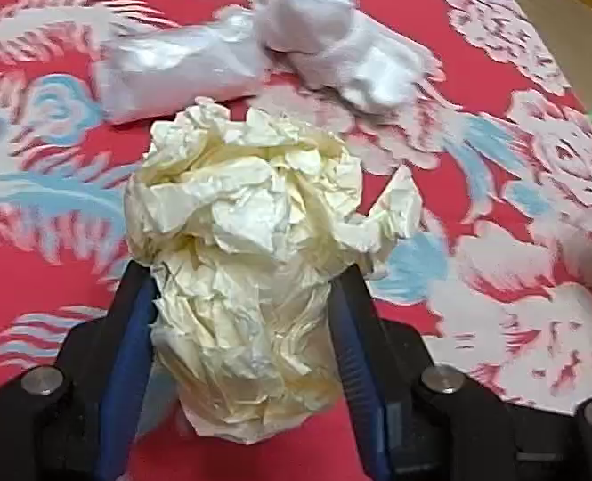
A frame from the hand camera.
What depth would a depth sensor at the camera report for the spot at pixel (215, 419)? Answer: 117 mm
hey which is further back, the spot at pixel (579, 162) or the spot at pixel (344, 57) Answer: the spot at pixel (579, 162)
I need the actual distance from the spot at pixel (579, 162) to the spot at pixel (344, 57), not the on-screen one. Answer: 175 mm
i need the depth for the spot at pixel (268, 43) Answer: 252 mm
Where along the depth axis is the spot at pixel (539, 360), counting from the camera? Answer: 224 mm
Does the spot at pixel (3, 328) lie beyond 300 mm of the camera? True or false? Answer: false
